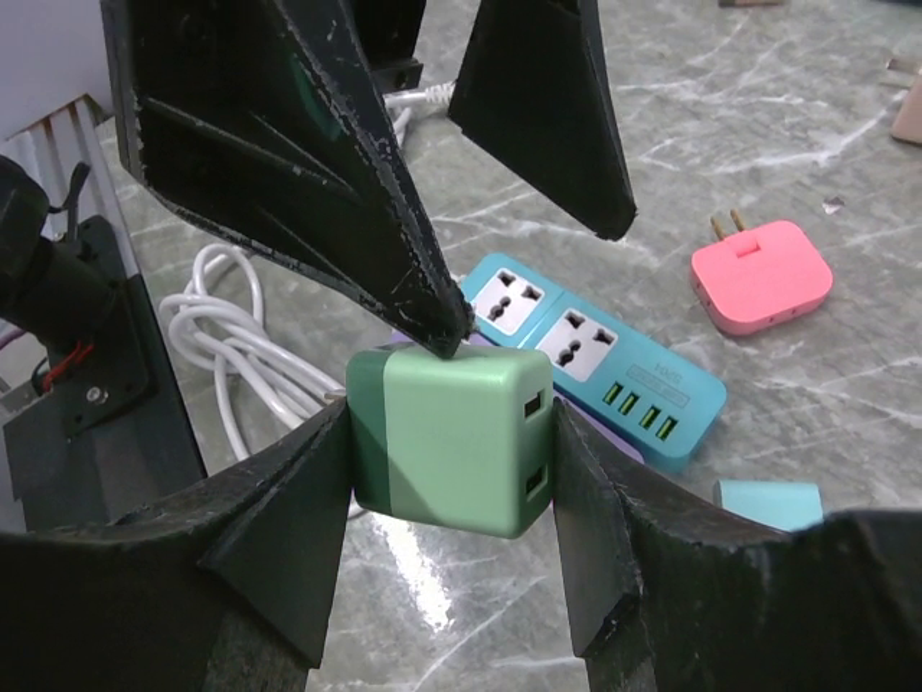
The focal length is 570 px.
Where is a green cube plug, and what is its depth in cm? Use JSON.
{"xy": [453, 433], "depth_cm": 12.3}
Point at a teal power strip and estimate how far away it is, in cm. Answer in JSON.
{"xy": [654, 397], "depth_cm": 28.4}
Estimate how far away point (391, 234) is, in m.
0.111
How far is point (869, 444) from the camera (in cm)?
28.1
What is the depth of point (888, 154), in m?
0.349
